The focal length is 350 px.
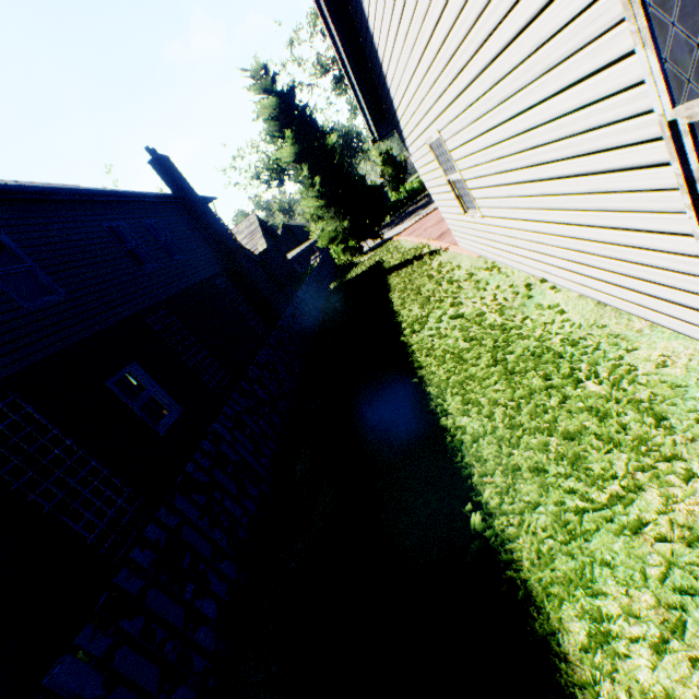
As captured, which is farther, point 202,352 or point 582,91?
point 202,352

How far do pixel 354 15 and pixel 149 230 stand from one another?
916 cm

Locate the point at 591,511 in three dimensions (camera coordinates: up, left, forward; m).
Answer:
(-1.06, -1.58, 2.28)

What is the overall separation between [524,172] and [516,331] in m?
1.83

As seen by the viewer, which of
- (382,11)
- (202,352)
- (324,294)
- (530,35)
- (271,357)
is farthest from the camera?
(324,294)

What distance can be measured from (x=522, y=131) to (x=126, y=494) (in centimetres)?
793

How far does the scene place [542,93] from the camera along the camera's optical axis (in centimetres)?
278

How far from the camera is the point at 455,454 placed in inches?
126

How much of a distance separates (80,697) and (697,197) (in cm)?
492

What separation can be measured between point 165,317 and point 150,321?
73 cm

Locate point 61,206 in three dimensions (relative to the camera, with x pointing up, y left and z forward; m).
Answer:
(3.63, 7.33, 8.90)

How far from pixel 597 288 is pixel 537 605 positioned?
320 centimetres

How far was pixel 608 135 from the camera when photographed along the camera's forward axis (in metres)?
2.41

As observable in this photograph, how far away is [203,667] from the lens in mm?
2889

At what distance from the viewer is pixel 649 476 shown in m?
2.19

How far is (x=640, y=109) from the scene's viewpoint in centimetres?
208

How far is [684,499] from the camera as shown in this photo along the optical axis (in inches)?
80.4

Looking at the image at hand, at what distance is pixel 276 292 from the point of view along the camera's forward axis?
17766 mm

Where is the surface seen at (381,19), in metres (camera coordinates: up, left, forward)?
(4.63, -0.45, 4.90)

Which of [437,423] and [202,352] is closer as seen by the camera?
[437,423]

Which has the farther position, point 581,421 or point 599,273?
point 599,273

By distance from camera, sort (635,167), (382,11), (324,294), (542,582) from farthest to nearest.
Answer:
(324,294) > (382,11) > (635,167) > (542,582)

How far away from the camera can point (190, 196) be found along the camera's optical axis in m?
15.0
